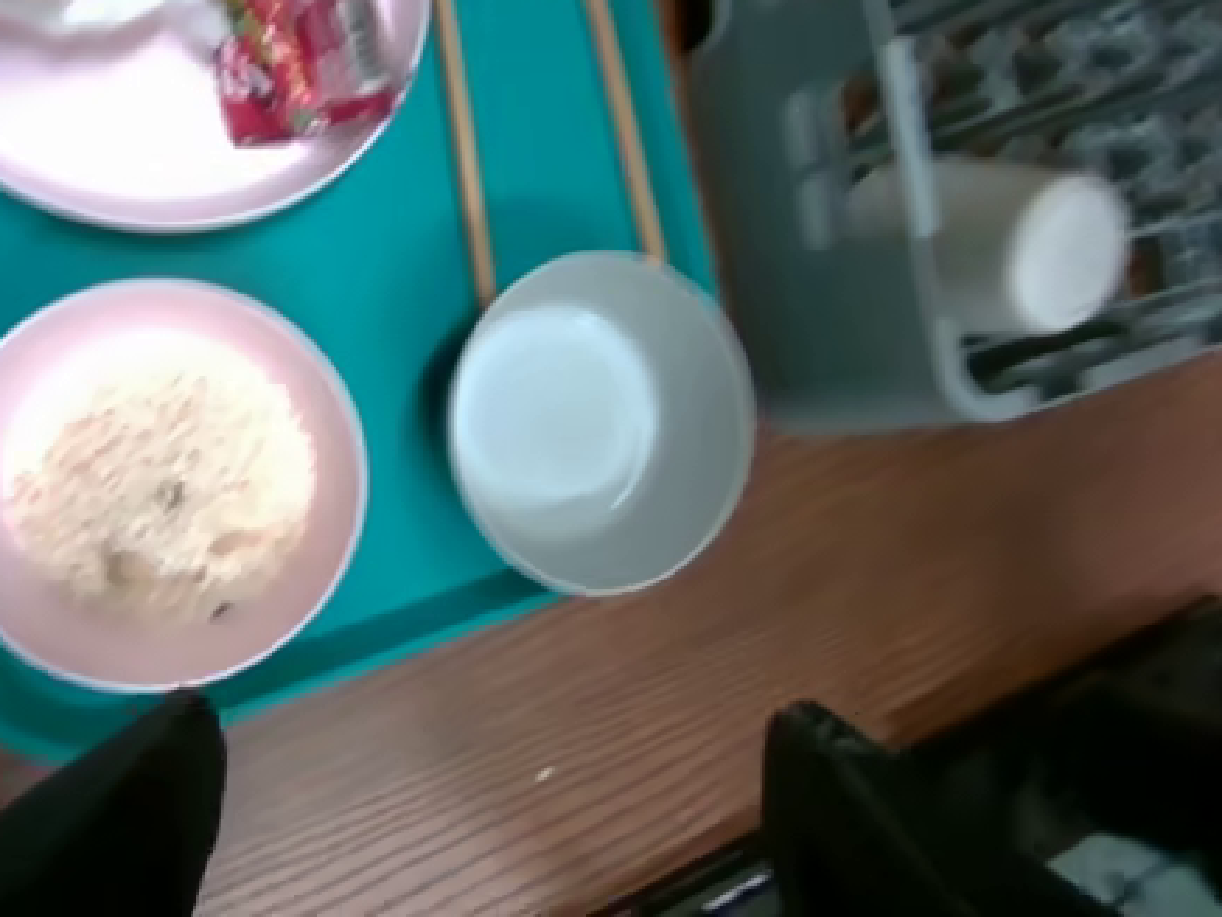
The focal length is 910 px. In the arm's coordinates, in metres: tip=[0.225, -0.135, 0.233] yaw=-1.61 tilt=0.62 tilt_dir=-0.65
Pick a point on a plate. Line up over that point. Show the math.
Plate: at (82, 121)
Spot straight below the gripper: (237, 538)
Error right in the image ≈ -0.052 m
Error up in the image ≈ 0.137 m
Image right, in the arm's axes = (cos(yaw), sin(yaw)) = (cos(-1.61), sin(-1.61)) = (-0.039, -0.999)
Image up, in the arm's axes = (-sin(yaw), cos(yaw)) = (0.999, -0.039)
Move = error right × image right + error up × image up = -0.052 × (-0.039, -0.999) + 0.137 × (0.999, -0.039) = (0.139, 0.047) m
Target = tip + move = (0.225, -0.135) + (0.139, 0.047) = (0.364, -0.088) m
Length of the move = √(0.139² + 0.047²) = 0.147 m
Lined up already (within 0.02 m)? 0.147 ≥ 0.02, so no
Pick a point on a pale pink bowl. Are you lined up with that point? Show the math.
Pale pink bowl: at (119, 654)
Spot straight below the gripper: (237, 538)
Error right in the image ≈ -0.037 m
Error up in the image ≈ -0.032 m
Image right, in the arm's axes = (cos(yaw), sin(yaw)) = (cos(-1.61), sin(-1.61)) = (-0.039, -0.999)
Image up, in the arm's axes = (-sin(yaw), cos(yaw)) = (0.999, -0.039)
Move = error right × image right + error up × image up = -0.037 × (-0.039, -0.999) + (-0.032) × (0.999, -0.039) = (-0.031, 0.038) m
Target = tip + move = (0.225, -0.135) + (-0.031, 0.038) = (0.194, -0.097) m
Length of the move = √((-0.031)² + 0.038²) = 0.049 m
Lined up (within 0.02 m)? 0.049 ≥ 0.02, so no
